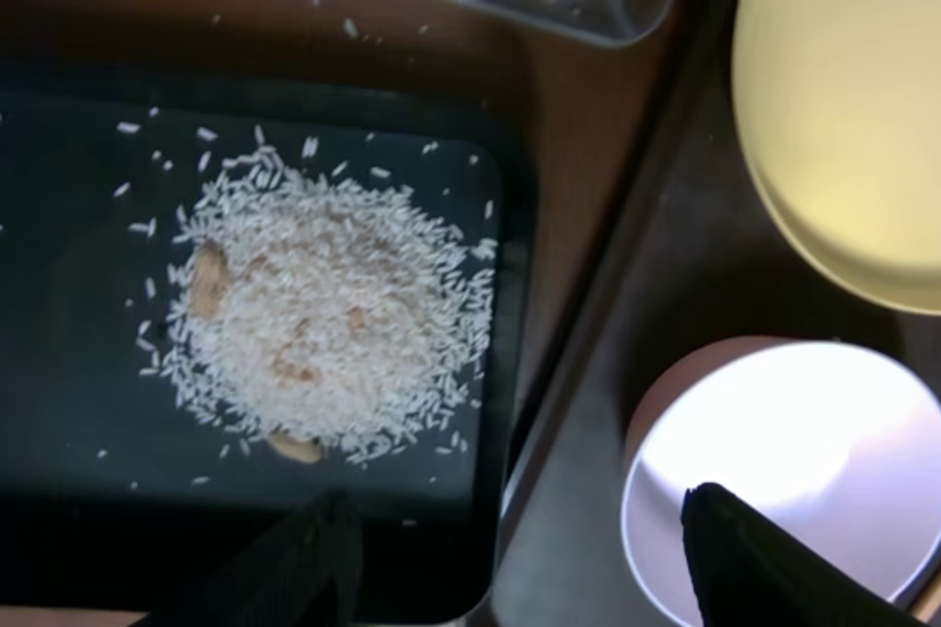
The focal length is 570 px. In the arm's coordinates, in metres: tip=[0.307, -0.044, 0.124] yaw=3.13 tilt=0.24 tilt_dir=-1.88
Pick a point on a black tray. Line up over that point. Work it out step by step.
Black tray: pixel (74, 540)
Where the gripper would land: (492, 326)
Error right in the picture ≈ -0.174 m
Error up in the picture ≈ -0.090 m
Picture right, in the arm's axes = (cos(yaw), sin(yaw)) = (cos(3.13), sin(3.13)) = (-1.000, 0.012)
Picture up, in the arm's axes = (-sin(yaw), cos(yaw)) = (-0.012, -1.000)
Move = error right × picture right + error up × picture up = -0.174 × (-1.000, 0.012) + (-0.090) × (-0.012, -1.000) = (0.175, 0.088) m
Target = tip + move = (0.307, -0.044) + (0.175, 0.088) = (0.482, 0.044) m
Length of the move = √(0.175² + 0.088²) = 0.196 m
Lined up to begin with (within 0.02 m)? 0.196 ≥ 0.02, so no
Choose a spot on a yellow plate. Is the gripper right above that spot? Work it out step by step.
Yellow plate: pixel (903, 94)
Where the gripper would land: (492, 326)
Error right in the picture ≈ 0.153 m
Error up in the picture ≈ 0.089 m
Picture right, in the arm's axes = (cos(yaw), sin(yaw)) = (cos(3.13), sin(3.13)) = (-1.000, 0.012)
Picture up, in the arm's axes = (-sin(yaw), cos(yaw)) = (-0.012, -1.000)
Move = error right × picture right + error up × picture up = 0.153 × (-1.000, 0.012) + 0.089 × (-0.012, -1.000) = (-0.154, -0.087) m
Target = tip + move = (0.307, -0.044) + (-0.154, -0.087) = (0.153, -0.131) m
Length of the move = √((-0.154)² + (-0.087)²) = 0.177 m
Lined up (within 0.02 m)? 0.177 ≥ 0.02, so no
